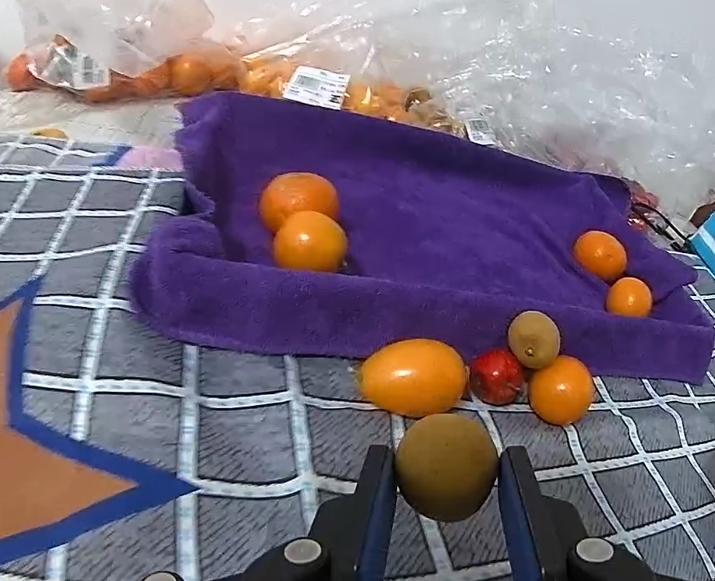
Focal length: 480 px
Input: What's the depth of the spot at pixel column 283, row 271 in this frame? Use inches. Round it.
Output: 7 in
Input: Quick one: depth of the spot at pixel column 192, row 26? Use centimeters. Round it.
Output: 36 cm
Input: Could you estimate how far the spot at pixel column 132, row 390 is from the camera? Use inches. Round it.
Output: 6 in
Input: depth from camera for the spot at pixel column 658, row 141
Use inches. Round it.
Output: 19 in
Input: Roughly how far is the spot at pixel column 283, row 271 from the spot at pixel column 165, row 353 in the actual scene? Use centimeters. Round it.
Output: 6 cm
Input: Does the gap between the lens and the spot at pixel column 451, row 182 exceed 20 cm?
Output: yes
